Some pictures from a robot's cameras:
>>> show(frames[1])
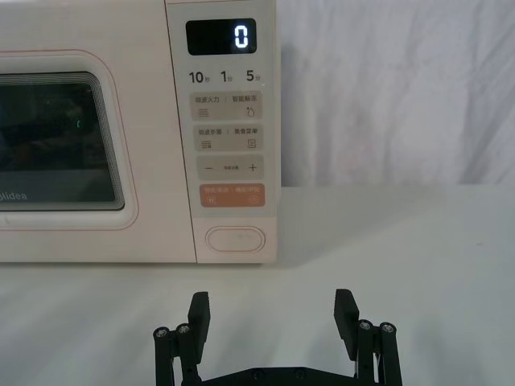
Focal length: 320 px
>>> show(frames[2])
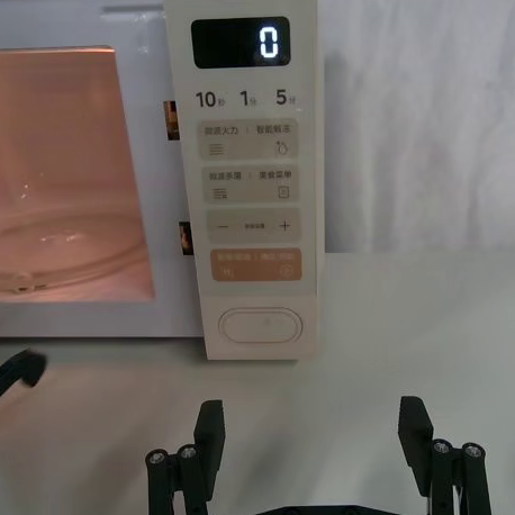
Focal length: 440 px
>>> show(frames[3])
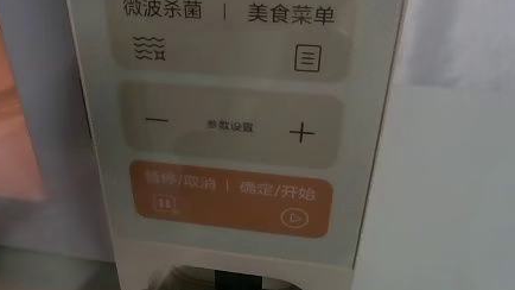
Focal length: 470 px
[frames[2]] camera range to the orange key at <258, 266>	286 mm
